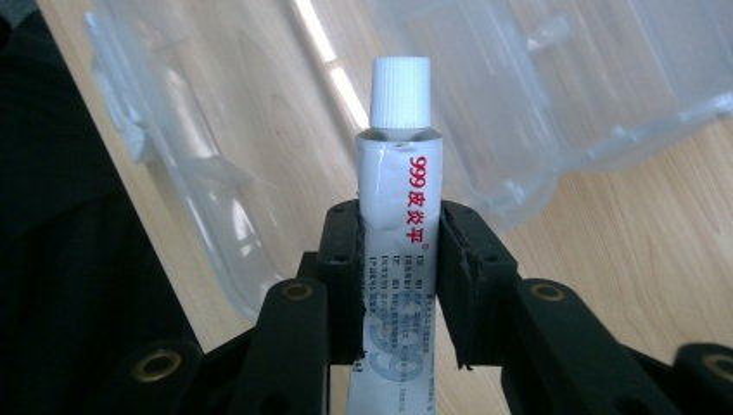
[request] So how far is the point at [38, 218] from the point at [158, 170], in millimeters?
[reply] around 90 millimeters
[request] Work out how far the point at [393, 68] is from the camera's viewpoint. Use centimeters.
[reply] around 9.2 centimeters
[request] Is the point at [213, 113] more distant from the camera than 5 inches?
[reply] yes
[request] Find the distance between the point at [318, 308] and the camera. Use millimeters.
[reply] around 68 millimeters
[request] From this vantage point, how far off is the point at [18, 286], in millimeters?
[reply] around 269 millimeters
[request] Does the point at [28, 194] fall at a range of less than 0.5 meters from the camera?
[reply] yes
